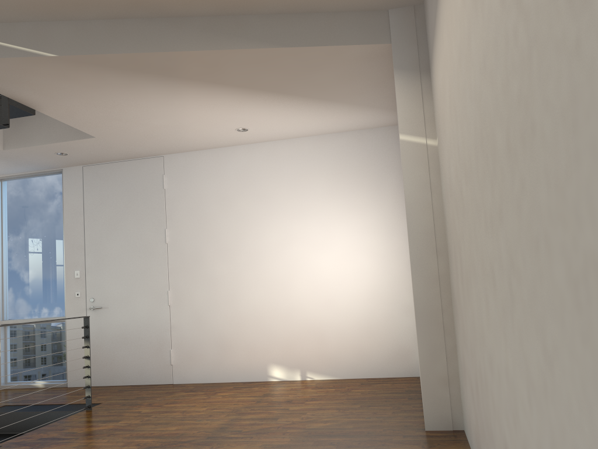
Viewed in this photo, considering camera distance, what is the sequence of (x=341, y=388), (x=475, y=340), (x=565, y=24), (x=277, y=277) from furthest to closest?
(x=277, y=277) → (x=341, y=388) → (x=475, y=340) → (x=565, y=24)

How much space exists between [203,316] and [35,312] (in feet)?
6.10

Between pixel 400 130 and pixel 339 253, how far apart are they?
1836mm

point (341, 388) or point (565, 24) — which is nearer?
point (565, 24)

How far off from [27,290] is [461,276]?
472cm

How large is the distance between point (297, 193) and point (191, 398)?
1.99 meters

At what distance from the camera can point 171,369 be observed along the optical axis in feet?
16.0

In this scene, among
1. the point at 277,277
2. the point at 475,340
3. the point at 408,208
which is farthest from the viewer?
the point at 277,277

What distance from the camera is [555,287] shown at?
783mm

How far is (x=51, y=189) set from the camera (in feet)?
17.7

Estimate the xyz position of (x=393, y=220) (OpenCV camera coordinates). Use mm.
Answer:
(835, -158, 4554)

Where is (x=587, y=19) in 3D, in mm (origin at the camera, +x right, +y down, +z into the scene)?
(316, -239, 566)

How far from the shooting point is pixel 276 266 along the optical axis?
4746 mm

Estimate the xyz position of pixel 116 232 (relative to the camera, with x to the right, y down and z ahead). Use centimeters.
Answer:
(-180, -5, 511)

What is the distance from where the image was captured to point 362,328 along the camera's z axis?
454 centimetres

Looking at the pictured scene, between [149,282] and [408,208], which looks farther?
[149,282]

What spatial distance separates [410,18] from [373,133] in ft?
5.50

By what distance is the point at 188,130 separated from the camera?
438 centimetres

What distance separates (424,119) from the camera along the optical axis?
9.69ft

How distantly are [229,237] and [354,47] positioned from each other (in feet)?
7.68

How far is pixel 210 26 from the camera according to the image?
2979 millimetres

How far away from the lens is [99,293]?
5096mm
